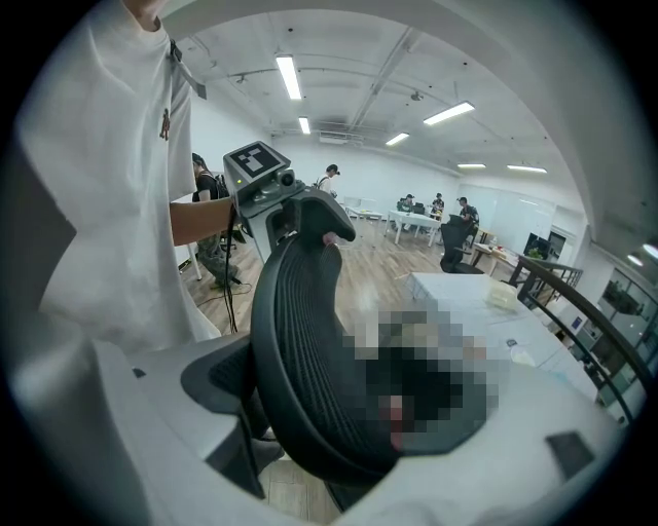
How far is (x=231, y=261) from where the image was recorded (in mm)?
2335

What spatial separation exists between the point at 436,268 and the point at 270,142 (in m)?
6.409

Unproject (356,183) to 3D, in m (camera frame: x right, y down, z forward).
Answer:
(0.971, -2.707, 5.215)

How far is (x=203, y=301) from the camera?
147.5cm

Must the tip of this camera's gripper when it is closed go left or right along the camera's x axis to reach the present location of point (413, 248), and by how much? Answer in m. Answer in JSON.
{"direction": "right", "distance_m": 2.111}

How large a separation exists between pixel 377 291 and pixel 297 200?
1.961 m

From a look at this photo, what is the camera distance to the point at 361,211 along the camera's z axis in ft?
10.759

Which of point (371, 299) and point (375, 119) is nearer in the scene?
point (371, 299)

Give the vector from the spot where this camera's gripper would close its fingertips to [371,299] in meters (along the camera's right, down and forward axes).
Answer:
(0.524, 0.448, 1.711)

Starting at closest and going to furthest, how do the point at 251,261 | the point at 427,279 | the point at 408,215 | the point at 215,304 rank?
the point at 427,279 < the point at 215,304 < the point at 251,261 < the point at 408,215

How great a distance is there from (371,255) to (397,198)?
11.970ft

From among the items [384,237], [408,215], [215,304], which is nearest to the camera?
[215,304]

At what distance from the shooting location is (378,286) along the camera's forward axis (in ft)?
6.812

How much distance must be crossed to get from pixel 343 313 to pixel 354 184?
4.979 metres

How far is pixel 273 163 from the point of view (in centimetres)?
19.0

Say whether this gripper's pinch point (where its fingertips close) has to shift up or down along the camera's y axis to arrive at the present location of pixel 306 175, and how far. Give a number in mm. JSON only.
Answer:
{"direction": "up", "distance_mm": 3053}

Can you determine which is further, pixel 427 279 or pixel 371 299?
pixel 371 299

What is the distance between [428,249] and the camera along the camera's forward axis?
3.624 m

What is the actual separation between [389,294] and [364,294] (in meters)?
0.339

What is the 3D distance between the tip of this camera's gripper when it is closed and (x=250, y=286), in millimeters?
2029

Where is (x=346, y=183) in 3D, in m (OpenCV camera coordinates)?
(0.637, -2.699, 5.221)

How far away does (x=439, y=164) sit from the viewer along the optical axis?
15.666 feet

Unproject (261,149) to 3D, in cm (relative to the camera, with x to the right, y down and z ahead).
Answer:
(-10.1, -16.3, 19.3)

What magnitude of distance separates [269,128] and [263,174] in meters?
5.993

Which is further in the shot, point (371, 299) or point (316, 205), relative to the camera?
point (371, 299)

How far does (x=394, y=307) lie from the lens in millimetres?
1680

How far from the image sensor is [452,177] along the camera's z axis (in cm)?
492.9
